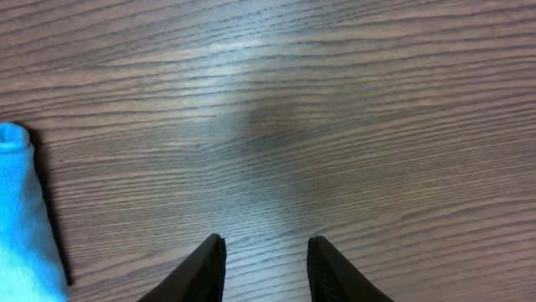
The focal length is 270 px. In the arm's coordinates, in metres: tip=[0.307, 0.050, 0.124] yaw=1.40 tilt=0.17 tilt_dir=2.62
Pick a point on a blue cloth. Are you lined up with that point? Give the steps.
Blue cloth: pixel (32, 273)
Going straight down, the gripper lands at: (256, 149)
Gap right in the picture ≈ -0.180 m
Gap up in the picture ≈ -0.095 m
Picture right, in the arm's axes = (cos(yaw), sin(yaw)) = (cos(1.40), sin(1.40)) = (0.170, 0.985)
Picture up, in the arm's axes = (-sin(yaw), cos(yaw)) = (-0.985, 0.170)
Move = gap right * picture right + gap up * picture up = -0.180 * (0.170, 0.985) + (-0.095) * (-0.985, 0.170) = (0.063, -0.193) m
New position = tip + move = (0.307, 0.050) + (0.063, -0.193) = (0.370, -0.143) m
Length of the move = sqrt(0.063^2 + (-0.193)^2) = 0.203 m
Lined up (within 0.02 m)? 0.203 >= 0.02, so no
